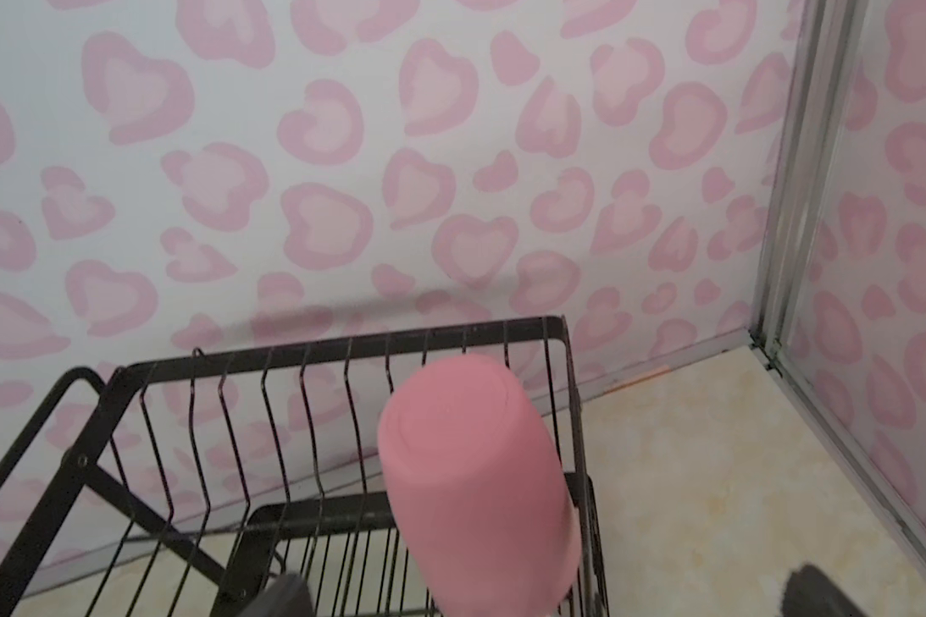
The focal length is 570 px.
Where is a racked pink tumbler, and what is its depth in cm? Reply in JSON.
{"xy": [486, 518], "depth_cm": 21.5}
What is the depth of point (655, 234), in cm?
53.3
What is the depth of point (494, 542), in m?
0.221
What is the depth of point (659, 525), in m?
0.488
